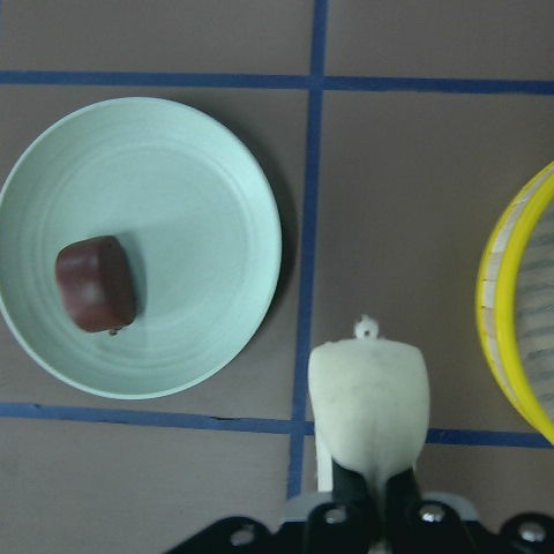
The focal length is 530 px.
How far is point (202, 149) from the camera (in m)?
0.368
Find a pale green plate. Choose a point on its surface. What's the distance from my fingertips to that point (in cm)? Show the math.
Where the fingertips would meet: at (367, 470), depth ~ 16.0 cm
Pale green plate: at (147, 172), depth ~ 37.6 cm
Ahead = object depth - fingertip depth = 37.6 - 16.0 = 21.6 cm
Right of the fingertips ~ -13.9 cm
Down from the fingertips ~ -13.1 cm
Straight-line distance = sqrt(ahead**2 + right**2 + down**2) = sqrt(21.6**2 + (-13.9)**2 + (-13.1)**2) = 28.8 cm
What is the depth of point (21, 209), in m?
0.370
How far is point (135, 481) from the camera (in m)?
0.380
